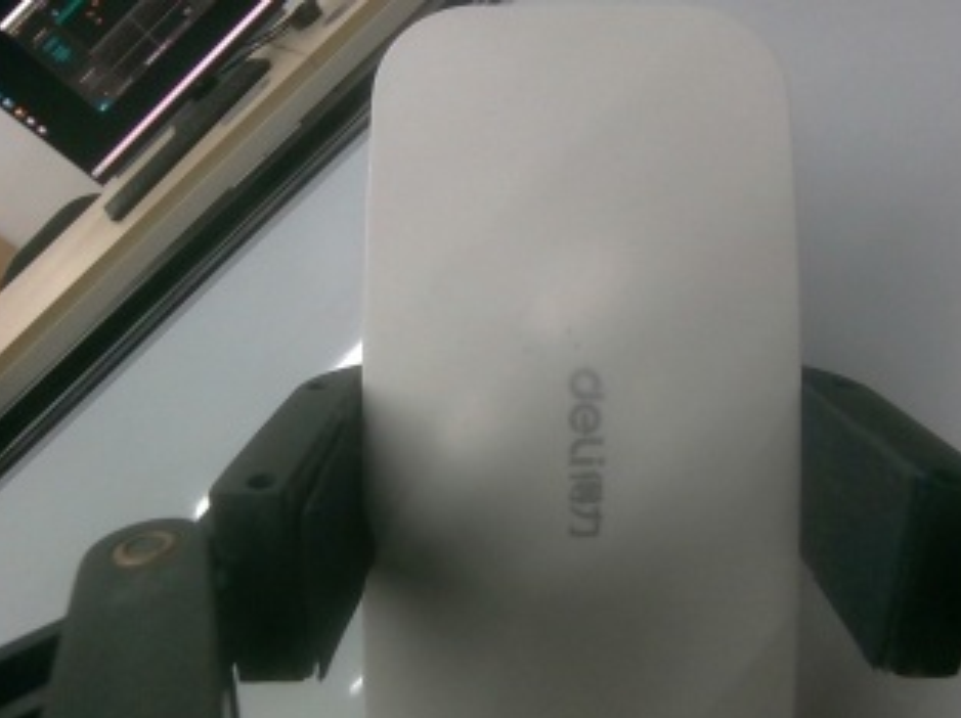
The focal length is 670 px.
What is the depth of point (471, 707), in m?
0.091
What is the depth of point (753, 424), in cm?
9.1
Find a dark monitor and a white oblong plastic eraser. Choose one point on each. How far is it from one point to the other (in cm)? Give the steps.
Dark monitor: pixel (87, 65), depth ≈ 132.9 cm
White oblong plastic eraser: pixel (584, 283), depth ≈ 9.2 cm
Difference across the image ≈ 104.9 cm
Depth difference = 132.9 - 9.2 = 123.7 cm
Distance = sqrt(difference across the image^2 + depth difference^2) = sqrt(104.9^2 + 123.7^2) = 162.2 cm
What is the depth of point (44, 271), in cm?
139.4
